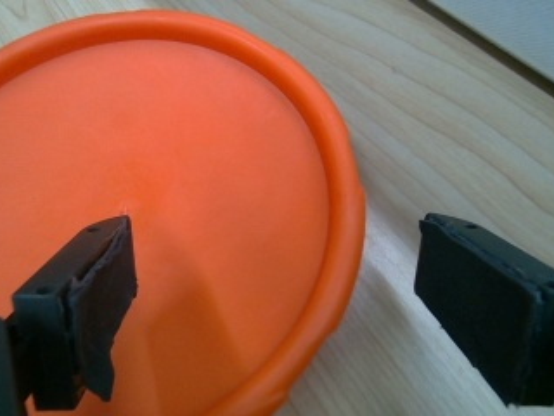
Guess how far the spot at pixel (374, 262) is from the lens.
12.1 centimetres

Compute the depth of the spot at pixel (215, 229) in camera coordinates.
10.2 centimetres

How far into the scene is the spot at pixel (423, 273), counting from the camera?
9.1 centimetres

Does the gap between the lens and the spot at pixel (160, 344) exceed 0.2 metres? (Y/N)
N

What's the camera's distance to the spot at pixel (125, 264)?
8.2 centimetres

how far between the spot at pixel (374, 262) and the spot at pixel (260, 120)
5.7 centimetres

